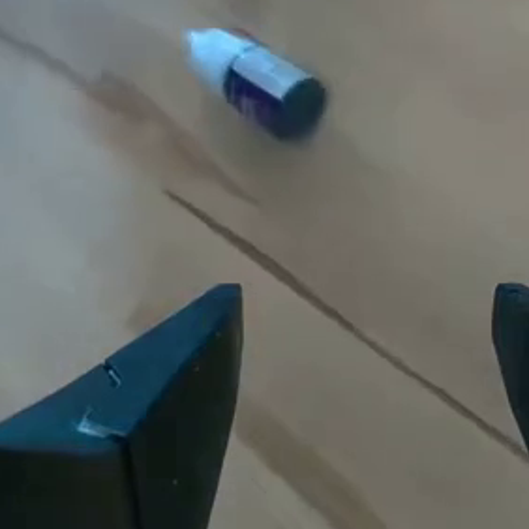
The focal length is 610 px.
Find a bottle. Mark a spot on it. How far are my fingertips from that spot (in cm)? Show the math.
Where the fingertips would meet: pixel (384, 319), depth ≈ 10.9 cm
Bottle: pixel (274, 92), depth ≈ 15.9 cm
Forward = object depth - fingertip depth = 15.9 - 10.9 = 5.0 cm
Right of the fingertips ≈ -2.4 cm
Down from the fingertips ≈ -5.0 cm
Distance = √(forward² + right² + down²) = √(5.0² + (-2.4)² + (-5.0)²) = 7.5 cm
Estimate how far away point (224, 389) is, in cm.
9.0
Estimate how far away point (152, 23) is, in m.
0.21
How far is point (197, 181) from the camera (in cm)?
18.9
